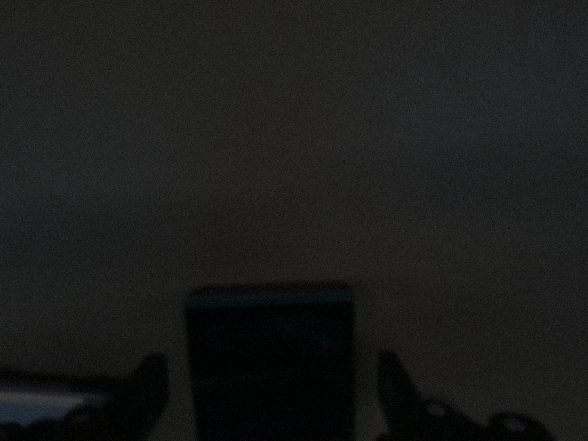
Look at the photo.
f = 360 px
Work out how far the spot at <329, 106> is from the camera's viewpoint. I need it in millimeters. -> 149
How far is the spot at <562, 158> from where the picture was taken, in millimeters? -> 155
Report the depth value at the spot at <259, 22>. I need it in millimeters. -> 143
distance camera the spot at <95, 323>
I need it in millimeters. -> 161
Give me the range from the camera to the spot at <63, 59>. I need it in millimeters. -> 143
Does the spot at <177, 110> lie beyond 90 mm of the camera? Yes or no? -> Yes.
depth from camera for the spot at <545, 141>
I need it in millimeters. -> 153
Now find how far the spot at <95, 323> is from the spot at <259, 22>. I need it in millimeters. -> 149
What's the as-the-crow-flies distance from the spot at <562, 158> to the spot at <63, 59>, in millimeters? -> 214
